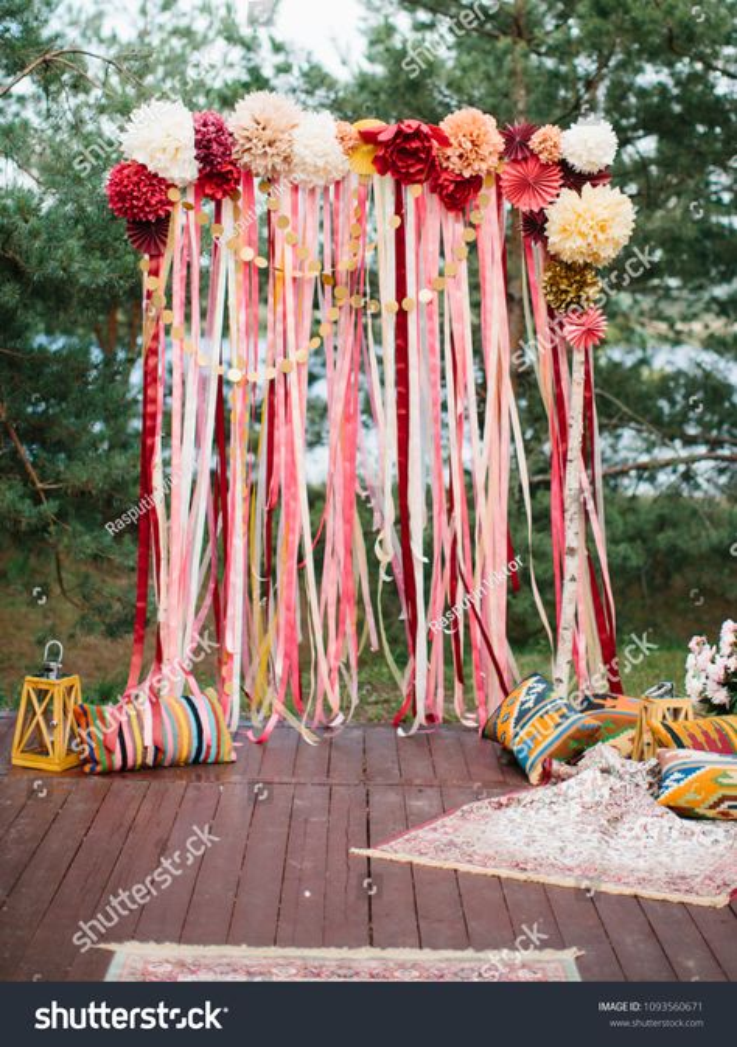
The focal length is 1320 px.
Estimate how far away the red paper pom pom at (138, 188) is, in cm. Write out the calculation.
Edges: (104, 190), (170, 190)
Physical size ≈ 19.6 cm
Size in the image = 170 - 104 = 66 px
Distance from the camera = focal length * physical size / size in the image = 1320 * 19.6 / 66 = 392.0 cm
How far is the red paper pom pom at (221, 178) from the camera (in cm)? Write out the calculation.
Edges: (197, 181), (240, 181)
Physical size ≈ 13.1 cm
Size in the image = 240 - 197 = 43 px
Distance from the camera = focal length * physical size / size in the image = 1320 * 13.1 / 43 = 402.1 cm
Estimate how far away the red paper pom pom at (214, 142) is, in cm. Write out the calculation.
Edges: (211, 110), (215, 173)
Physical size ≈ 18.7 cm
Size in the image = sqrt((215 - 211)^2 + (173 - 110)^2) = 63 px
Distance from the camera = focal length * physical size / size in the image = 1320 * 18.7 / 63 = 391.8 cm
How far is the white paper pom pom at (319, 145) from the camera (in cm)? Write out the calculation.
Edges: (320, 112), (320, 187)
Physical size ≈ 22.4 cm
Size in the image = 187 - 112 = 75 px
Distance from the camera = focal length * physical size / size in the image = 1320 * 22.4 / 75 = 394.2 cm
